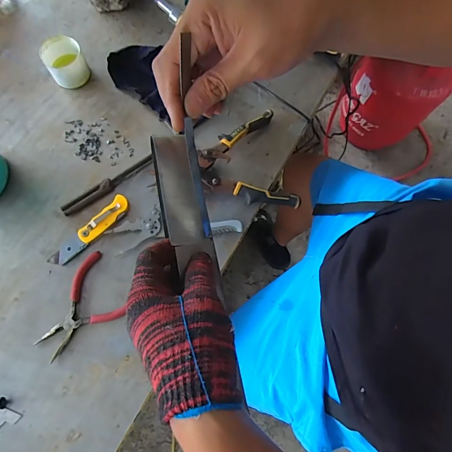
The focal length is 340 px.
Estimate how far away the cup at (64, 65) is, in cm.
59.1
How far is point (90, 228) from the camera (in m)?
0.52
